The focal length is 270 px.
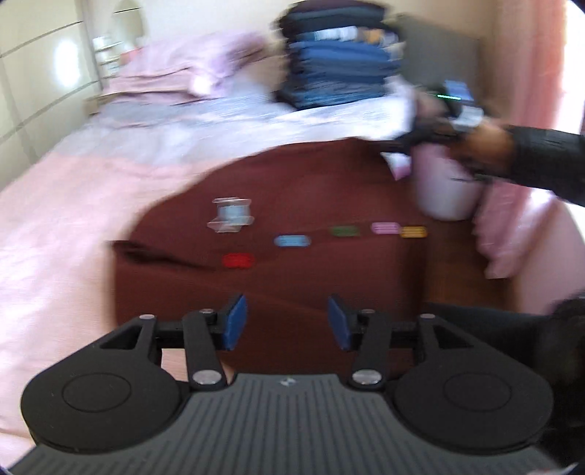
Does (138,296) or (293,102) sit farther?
(293,102)

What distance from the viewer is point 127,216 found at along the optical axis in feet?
1.481

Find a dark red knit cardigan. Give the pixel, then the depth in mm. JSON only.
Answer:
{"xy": [292, 204], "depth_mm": 373}

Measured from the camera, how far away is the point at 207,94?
34.14 inches

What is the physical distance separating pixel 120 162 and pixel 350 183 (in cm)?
62.1

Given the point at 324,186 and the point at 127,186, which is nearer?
the point at 324,186

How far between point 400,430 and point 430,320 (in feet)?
0.186

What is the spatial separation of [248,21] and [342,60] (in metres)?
0.880

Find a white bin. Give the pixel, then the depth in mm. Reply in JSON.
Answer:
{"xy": [445, 186], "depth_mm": 1016}

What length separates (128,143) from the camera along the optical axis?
0.733 metres

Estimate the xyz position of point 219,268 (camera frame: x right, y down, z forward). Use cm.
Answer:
(-7.8, 4.1, 30.7)

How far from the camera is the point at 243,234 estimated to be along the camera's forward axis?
341 millimetres

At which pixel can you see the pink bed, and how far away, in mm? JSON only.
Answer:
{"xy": [59, 227], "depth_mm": 450}

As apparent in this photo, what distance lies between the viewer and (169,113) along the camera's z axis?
0.872 metres

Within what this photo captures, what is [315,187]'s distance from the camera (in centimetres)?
39.2

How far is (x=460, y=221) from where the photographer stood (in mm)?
1111

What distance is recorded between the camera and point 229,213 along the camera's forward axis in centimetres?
36.9

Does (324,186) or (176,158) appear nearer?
(324,186)

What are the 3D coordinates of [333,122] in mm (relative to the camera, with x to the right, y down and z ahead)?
(115, -273, 630)

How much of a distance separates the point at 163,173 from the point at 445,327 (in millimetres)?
604
